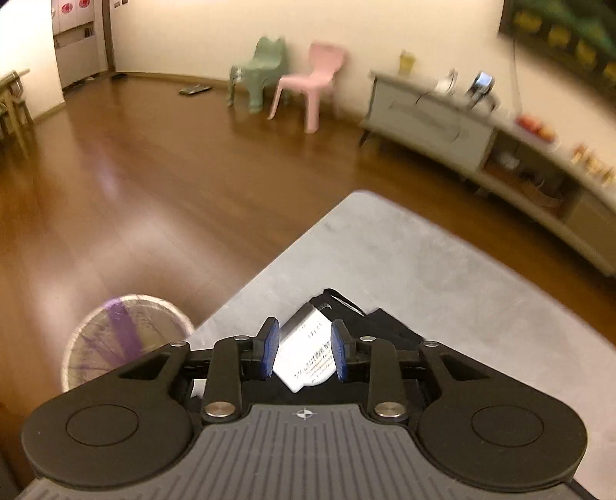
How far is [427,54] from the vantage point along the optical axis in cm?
112.0

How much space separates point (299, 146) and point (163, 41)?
227.3cm

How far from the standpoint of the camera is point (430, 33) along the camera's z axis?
1.027m

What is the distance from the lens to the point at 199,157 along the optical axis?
4.059 ft

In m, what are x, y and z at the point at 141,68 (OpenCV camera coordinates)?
(-1.930, -2.271, 2.470)

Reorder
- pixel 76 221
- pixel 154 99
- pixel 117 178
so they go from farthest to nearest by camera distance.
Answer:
pixel 154 99
pixel 117 178
pixel 76 221

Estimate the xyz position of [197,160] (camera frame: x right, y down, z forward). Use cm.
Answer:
(-48.6, -45.3, 121.1)

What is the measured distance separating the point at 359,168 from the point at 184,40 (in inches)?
85.11

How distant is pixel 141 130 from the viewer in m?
1.451

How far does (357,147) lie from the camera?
1388 millimetres

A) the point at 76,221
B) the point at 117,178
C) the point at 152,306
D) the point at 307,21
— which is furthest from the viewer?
the point at 307,21

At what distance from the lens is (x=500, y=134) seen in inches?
41.95

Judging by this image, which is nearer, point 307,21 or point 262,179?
point 262,179

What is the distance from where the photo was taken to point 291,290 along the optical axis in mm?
246

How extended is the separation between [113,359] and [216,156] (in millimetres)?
1040

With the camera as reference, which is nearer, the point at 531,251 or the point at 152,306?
the point at 152,306

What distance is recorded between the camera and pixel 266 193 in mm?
1073

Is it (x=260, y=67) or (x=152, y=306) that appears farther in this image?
(x=260, y=67)

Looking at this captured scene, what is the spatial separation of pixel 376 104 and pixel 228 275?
1045 millimetres

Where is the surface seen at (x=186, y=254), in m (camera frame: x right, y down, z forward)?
(-0.365, -0.013, 0.847)

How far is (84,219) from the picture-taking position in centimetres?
92.6

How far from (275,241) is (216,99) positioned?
1.517 metres

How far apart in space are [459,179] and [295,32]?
1360 mm
